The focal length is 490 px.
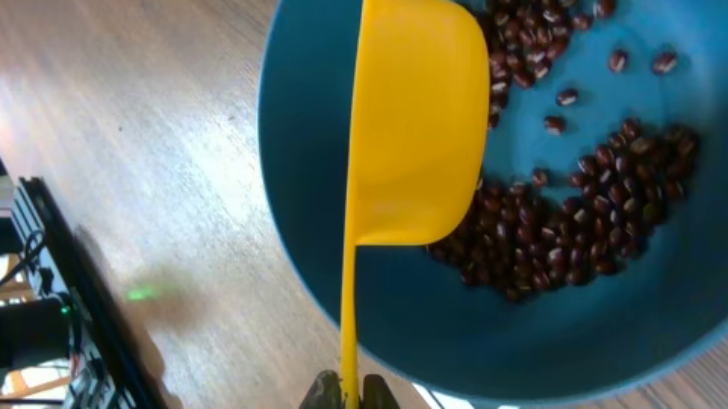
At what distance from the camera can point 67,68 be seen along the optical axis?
52.9cm

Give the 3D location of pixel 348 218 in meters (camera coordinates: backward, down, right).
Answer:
(-0.107, 0.003, -0.003)

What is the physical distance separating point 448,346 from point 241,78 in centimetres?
26.1

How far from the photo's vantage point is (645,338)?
133 millimetres

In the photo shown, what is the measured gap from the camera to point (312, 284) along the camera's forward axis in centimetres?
18.2

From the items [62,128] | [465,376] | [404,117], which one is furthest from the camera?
[62,128]

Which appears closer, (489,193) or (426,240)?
(426,240)

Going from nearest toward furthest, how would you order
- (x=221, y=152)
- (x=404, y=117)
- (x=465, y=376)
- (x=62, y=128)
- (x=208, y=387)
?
(x=404, y=117) < (x=465, y=376) < (x=221, y=152) < (x=208, y=387) < (x=62, y=128)

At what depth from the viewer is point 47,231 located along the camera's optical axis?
54.2 centimetres

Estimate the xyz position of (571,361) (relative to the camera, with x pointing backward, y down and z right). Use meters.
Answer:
(-0.146, 0.047, 0.062)

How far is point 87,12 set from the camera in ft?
1.622

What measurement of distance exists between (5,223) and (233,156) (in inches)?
61.33

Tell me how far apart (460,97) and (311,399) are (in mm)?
69

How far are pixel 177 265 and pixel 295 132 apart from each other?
0.878 ft

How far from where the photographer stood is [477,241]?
0.669ft

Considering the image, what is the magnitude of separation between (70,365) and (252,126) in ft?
1.116

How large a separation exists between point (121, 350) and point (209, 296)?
0.522ft

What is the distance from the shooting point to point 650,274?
0.534 ft

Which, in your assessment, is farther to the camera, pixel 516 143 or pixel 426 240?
pixel 516 143

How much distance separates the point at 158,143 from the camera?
16.78 inches

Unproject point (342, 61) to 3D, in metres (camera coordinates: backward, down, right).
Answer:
(-0.206, -0.060, -0.009)

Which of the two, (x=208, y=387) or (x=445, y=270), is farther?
(x=208, y=387)

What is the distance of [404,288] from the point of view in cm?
19.8
